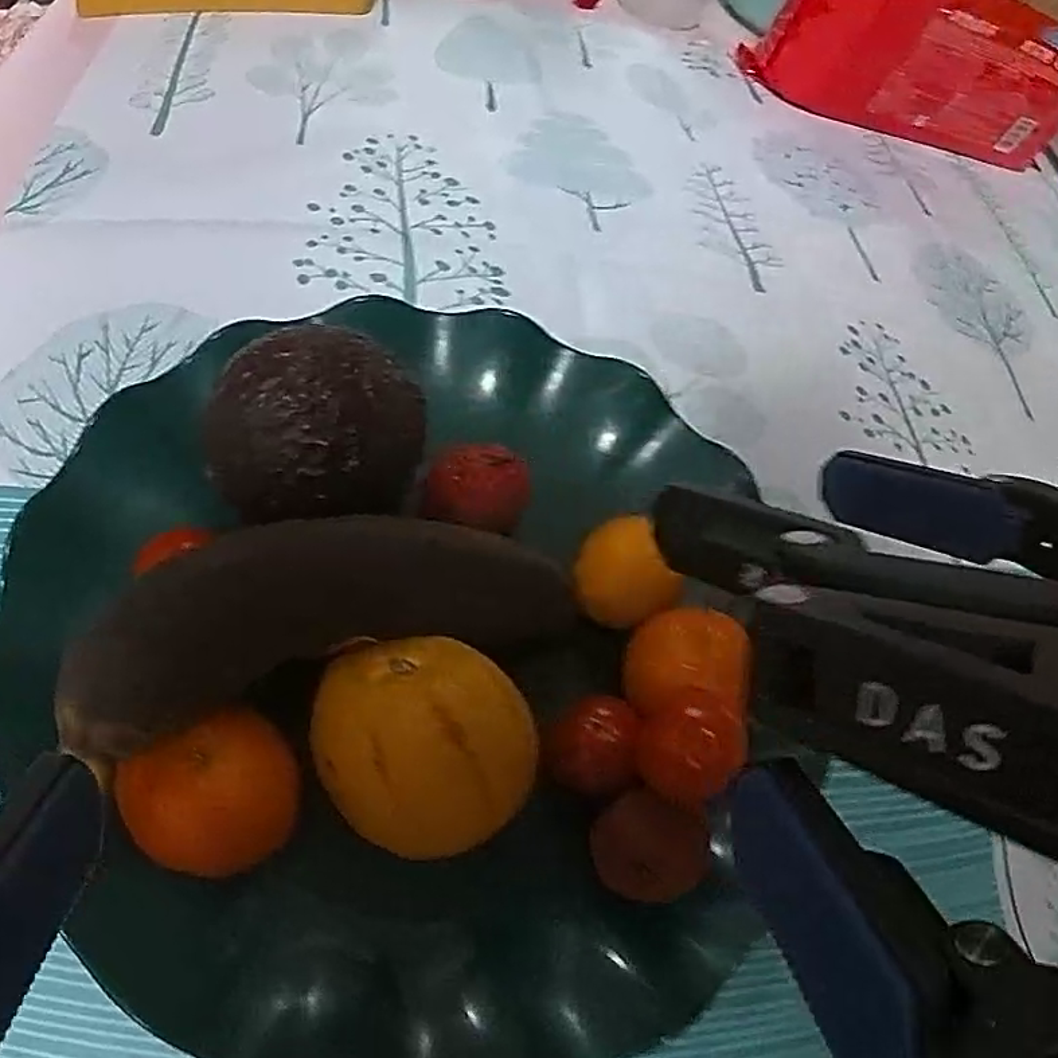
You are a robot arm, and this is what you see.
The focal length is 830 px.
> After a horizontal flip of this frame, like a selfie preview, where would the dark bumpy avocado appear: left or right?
right
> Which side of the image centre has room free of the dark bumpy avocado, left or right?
right
